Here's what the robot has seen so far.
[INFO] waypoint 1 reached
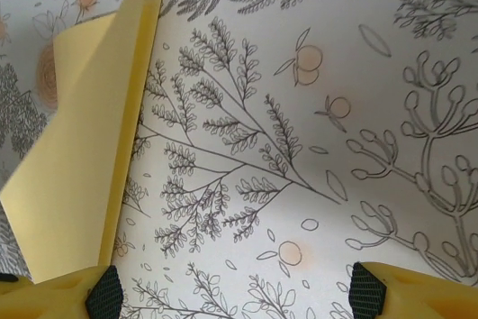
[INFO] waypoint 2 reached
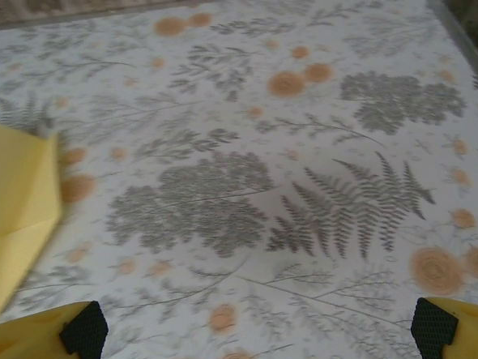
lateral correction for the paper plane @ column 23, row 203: left
